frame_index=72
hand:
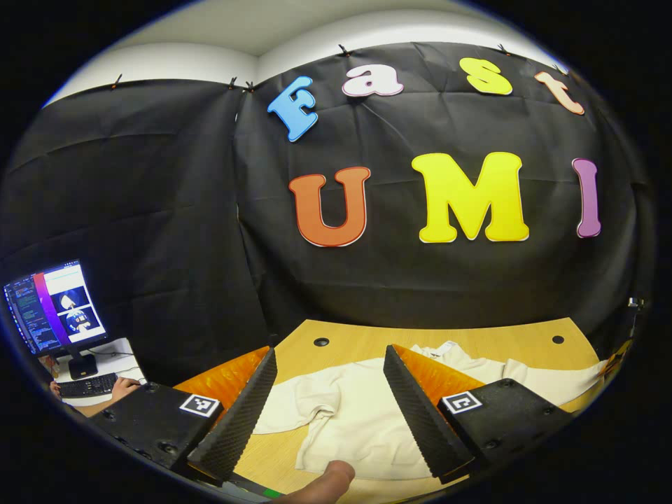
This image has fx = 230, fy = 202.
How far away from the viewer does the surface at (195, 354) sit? 79.3 centimeters
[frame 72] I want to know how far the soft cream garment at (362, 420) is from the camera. 33.8 centimeters
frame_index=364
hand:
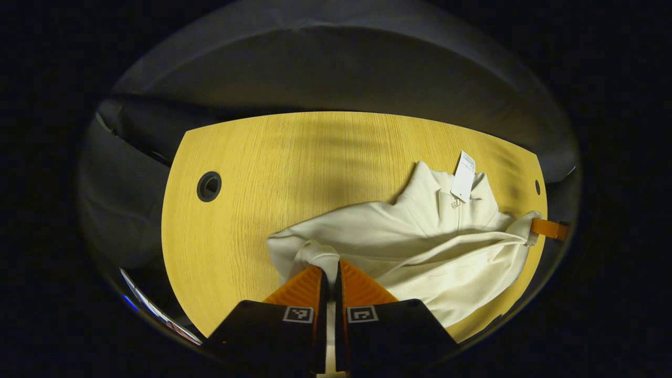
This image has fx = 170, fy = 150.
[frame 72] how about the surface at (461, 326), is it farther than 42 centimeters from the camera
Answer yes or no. yes
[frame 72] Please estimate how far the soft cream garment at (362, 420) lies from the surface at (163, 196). 102.3 centimeters
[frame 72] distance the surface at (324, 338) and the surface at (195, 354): 65.6 centimeters
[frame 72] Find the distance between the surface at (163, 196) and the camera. 65.6 centimeters
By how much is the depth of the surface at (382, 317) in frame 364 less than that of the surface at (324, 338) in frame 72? 65.2 centimeters
